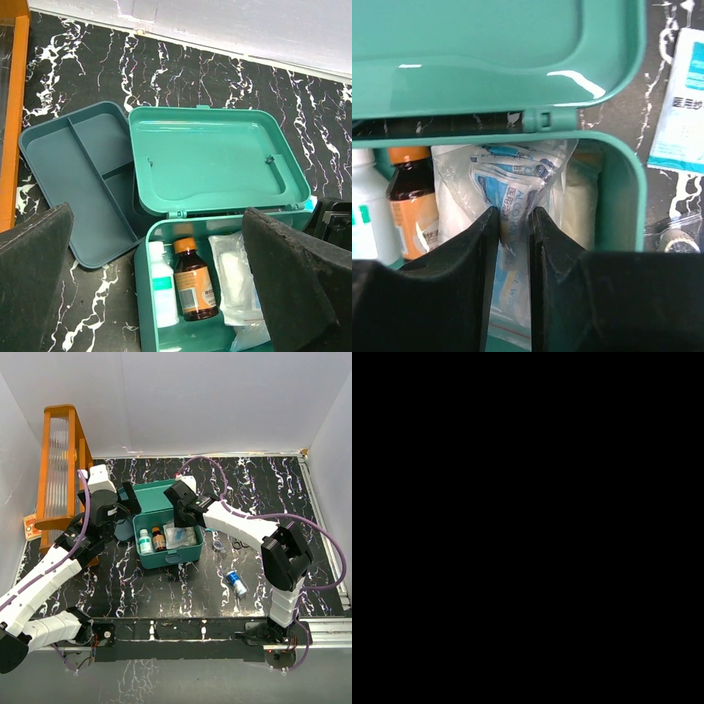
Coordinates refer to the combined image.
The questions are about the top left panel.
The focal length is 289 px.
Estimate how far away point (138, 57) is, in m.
0.525
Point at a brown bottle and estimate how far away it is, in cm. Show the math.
Pixel: (192, 283)
Endpoints: (175, 283), (209, 275)
Size in the image = √((209 − 175)² + (283 − 275)²) = 35 px
True size ≈ 4.3 cm
Distance from the camera = focal length × true size ÷ size in the image = 289 × 4.3 ÷ 35 = 35.5 cm
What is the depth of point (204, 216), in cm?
32.7
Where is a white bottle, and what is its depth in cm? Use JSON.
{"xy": [164, 290], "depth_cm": 34.0}
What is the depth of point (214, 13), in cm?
53.5
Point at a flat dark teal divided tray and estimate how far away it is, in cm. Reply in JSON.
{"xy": [76, 176], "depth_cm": 41.1}
